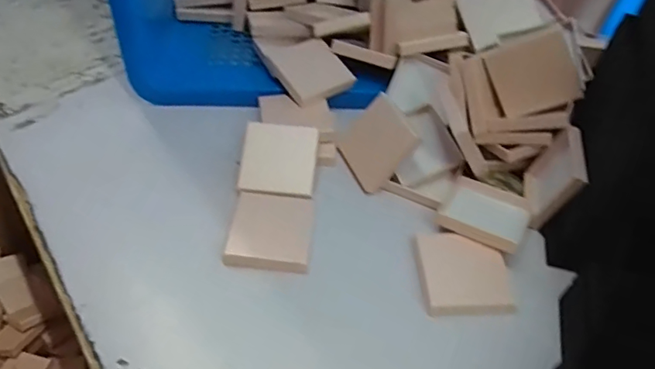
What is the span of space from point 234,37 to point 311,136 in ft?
0.765

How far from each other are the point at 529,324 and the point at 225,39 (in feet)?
1.614

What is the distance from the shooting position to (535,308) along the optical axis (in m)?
0.430

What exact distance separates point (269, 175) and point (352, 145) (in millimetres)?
96

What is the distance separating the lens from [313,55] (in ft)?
1.954

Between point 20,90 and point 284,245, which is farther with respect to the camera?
point 20,90

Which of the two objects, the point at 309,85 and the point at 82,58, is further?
the point at 82,58

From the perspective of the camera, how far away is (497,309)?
1.399 ft

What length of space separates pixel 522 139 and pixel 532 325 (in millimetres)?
187

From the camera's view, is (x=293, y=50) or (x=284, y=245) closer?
(x=284, y=245)

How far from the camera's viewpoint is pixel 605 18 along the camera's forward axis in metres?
0.544

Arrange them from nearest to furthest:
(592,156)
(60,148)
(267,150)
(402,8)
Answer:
(592,156) < (267,150) < (60,148) < (402,8)

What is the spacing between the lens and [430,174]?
52.2 cm

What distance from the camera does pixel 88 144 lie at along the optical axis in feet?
1.898

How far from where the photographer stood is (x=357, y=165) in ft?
1.741

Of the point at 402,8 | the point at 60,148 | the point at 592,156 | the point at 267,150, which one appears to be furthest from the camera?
the point at 402,8

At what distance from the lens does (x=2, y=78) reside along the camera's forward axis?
603mm

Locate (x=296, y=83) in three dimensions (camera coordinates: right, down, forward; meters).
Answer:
(-0.034, -0.113, 0.572)

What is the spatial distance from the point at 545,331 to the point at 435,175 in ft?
0.588

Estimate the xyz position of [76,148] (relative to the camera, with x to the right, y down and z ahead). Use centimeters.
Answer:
(-28.0, -4.0, 57.2)

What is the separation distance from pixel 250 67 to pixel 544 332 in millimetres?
452

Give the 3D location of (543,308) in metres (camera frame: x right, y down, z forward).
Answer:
(0.182, 0.104, 0.431)

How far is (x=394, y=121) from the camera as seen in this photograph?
1.642ft
